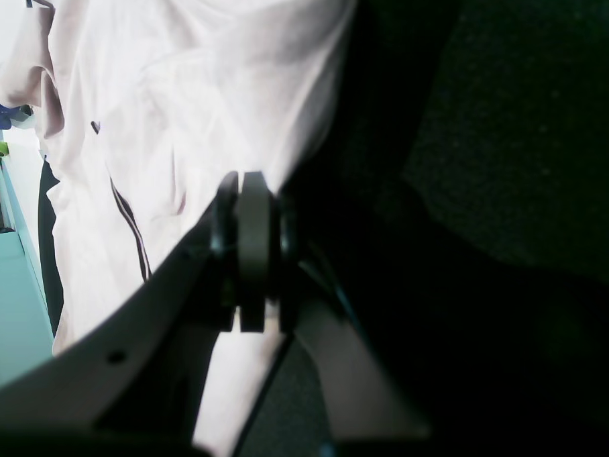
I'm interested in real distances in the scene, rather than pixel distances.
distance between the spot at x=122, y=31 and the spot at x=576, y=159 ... 22.4 cm.
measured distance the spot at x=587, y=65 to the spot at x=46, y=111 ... 41.8 cm.
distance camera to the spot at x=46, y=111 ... 34.1 cm.
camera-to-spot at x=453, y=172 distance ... 10.0 cm.
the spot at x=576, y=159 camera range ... 8.2 cm.
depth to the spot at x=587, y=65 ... 7.8 cm.
